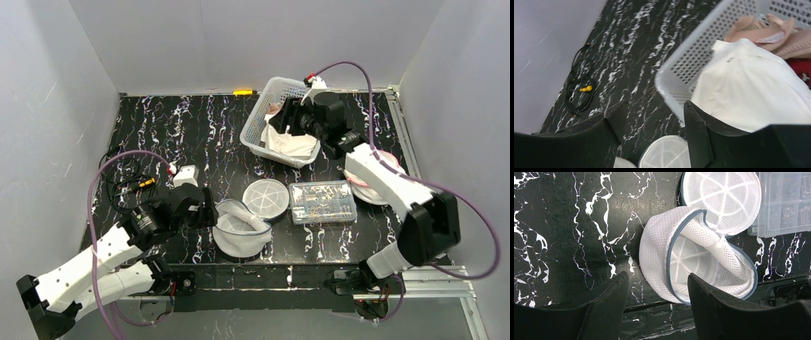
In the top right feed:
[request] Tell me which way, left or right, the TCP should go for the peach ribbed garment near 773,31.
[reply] Right.
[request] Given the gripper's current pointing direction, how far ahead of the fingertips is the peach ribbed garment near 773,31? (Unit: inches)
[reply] 7.1 in.
